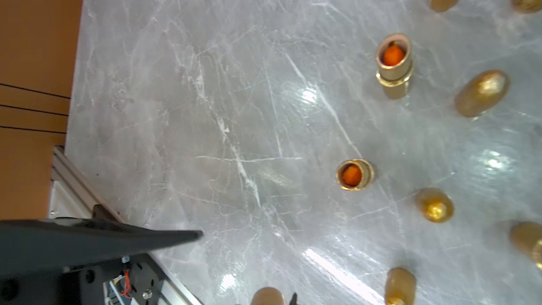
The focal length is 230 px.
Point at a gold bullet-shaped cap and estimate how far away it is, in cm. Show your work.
Position in the image: (487, 88)
Endpoints: (457, 111), (506, 74)
Size in pixels = √((506 − 457)² + (111 − 74)²) = 61 px
Physical size ≈ 3.4 cm
Distance = focal length × physical size ÷ size in pixels = 230 × 3.4 ÷ 61 = 12.8 cm
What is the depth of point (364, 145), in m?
0.18
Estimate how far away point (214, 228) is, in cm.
27.0
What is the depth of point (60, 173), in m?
0.49
